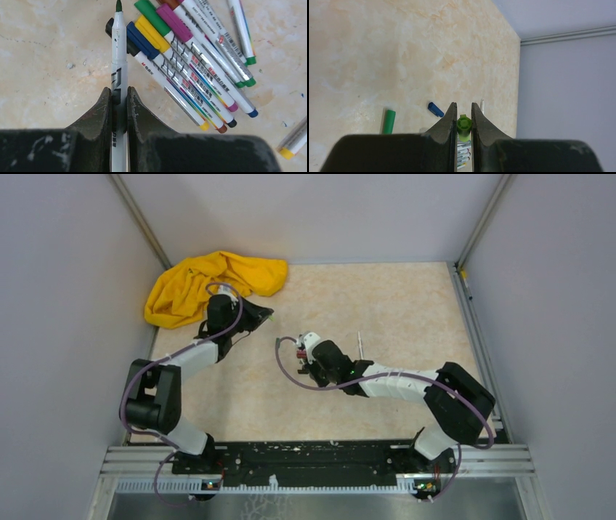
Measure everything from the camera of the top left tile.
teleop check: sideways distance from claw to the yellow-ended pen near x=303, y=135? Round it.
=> 18 cm right
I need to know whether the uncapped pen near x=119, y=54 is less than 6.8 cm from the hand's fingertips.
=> yes
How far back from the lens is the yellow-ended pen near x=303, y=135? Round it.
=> 19 cm
